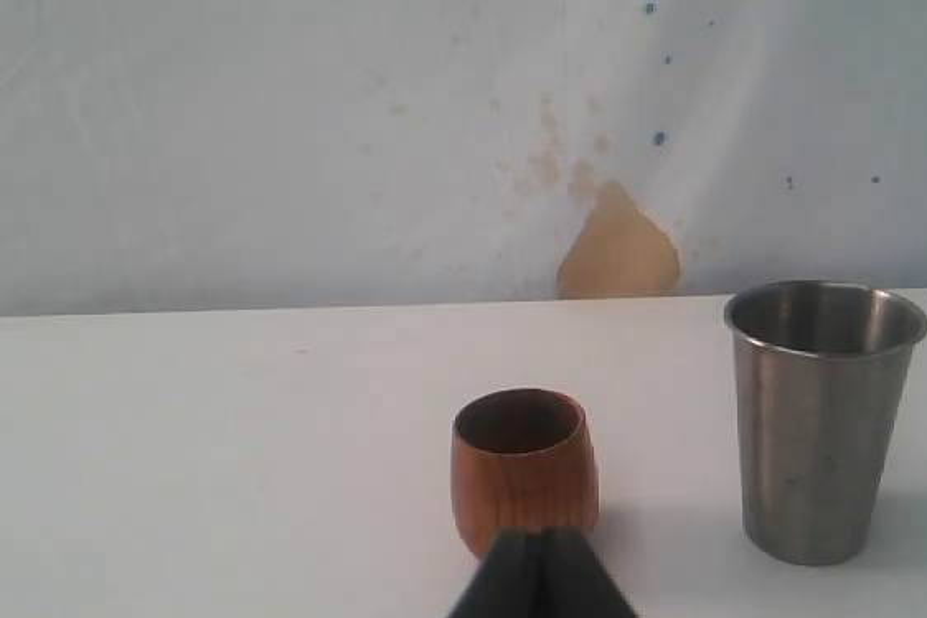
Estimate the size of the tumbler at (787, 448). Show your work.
Physical span ≈ 14.3 cm
Endpoints: (758, 548), (837, 283)
Span in the image = √((837 − 758)² + (548 − 283)²) = 277 px
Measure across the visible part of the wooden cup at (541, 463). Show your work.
Physical span ≈ 7.3 cm
Endpoints: (450, 483), (592, 453)
Span in the image = √((592 − 450)² + (483 − 453)²) = 145 px
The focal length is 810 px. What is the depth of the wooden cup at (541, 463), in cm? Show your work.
Distance from the camera = focal length × physical span / span in the image = 810 × 7.3 / 145 = 40.8 cm
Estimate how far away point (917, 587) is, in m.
0.38
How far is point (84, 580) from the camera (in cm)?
43.5
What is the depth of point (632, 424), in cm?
54.8
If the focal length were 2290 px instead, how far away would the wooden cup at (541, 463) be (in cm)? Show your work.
Distance from the camera = focal length × physical span / span in the image = 2290 × 7.3 / 145 = 115.3 cm
